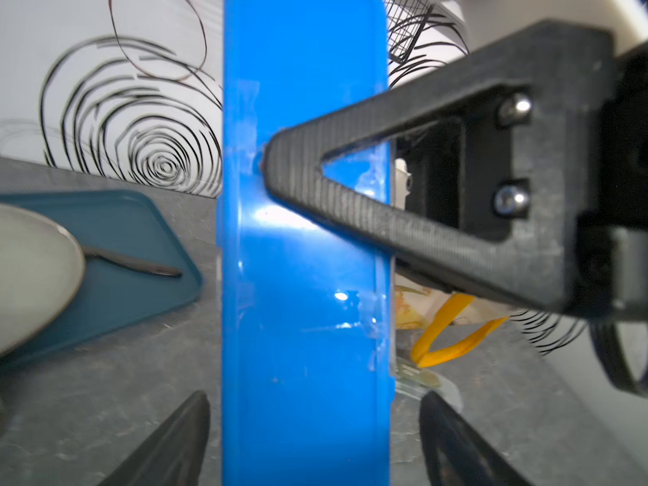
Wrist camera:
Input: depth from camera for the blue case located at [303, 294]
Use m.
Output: 0.075 m
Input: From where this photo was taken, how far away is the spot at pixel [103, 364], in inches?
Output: 9.4 in
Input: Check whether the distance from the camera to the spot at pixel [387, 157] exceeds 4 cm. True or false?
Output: True
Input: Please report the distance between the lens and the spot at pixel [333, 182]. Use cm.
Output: 7.2 cm
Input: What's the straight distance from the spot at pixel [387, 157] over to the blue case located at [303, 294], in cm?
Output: 4.4 cm
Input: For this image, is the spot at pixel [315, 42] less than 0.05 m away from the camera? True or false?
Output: False
